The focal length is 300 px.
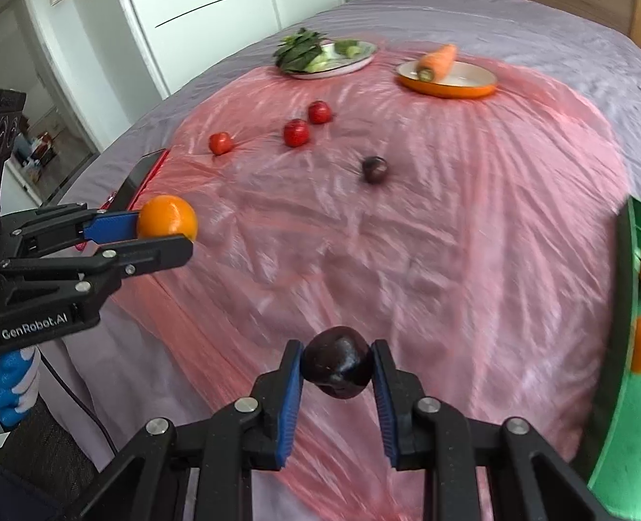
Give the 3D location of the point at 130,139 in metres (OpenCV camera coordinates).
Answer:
(-0.417, -0.265, 0.519)

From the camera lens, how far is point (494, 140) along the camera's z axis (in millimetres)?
274

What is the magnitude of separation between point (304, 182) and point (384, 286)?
14.7 cm

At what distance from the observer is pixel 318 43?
18.15 inches

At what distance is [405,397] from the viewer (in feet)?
0.27

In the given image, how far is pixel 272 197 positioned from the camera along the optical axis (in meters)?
0.30

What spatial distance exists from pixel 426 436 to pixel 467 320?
0.437 ft

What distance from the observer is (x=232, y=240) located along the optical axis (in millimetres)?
271

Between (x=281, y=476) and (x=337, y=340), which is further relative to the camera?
(x=281, y=476)

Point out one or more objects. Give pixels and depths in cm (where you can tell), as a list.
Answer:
- green tray (625, 256)
- dark plum (338, 366): 10.1 cm

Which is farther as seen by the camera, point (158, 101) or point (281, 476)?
point (158, 101)

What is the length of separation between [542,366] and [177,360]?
266mm

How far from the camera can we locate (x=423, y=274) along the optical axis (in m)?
0.21

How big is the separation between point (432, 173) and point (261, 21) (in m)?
1.38

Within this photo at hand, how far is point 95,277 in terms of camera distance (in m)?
0.10

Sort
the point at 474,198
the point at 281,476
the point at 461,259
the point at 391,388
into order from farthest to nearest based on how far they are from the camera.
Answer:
the point at 474,198 > the point at 461,259 > the point at 281,476 > the point at 391,388

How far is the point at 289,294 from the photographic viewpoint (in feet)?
0.73

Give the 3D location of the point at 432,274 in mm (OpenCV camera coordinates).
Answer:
(81, 10, 206)
